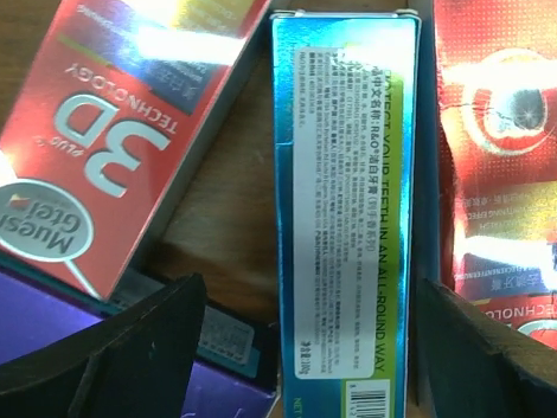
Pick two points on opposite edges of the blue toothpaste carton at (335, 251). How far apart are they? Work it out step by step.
True size ~ 4.6 cm
Edges: (279, 251), (409, 251)
Apparent size = 409 - 279 = 130 px
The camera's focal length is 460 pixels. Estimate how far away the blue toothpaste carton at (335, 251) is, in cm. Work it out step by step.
Depth = focal length * true size / apparent size = 460 * 4.6 / 130 = 16.3 cm
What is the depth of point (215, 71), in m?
0.149
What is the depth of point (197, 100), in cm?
15.0
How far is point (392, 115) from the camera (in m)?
0.154
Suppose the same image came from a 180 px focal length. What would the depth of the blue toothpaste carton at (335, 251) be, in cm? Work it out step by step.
Depth = focal length * true size / apparent size = 180 * 4.6 / 130 = 6.4 cm
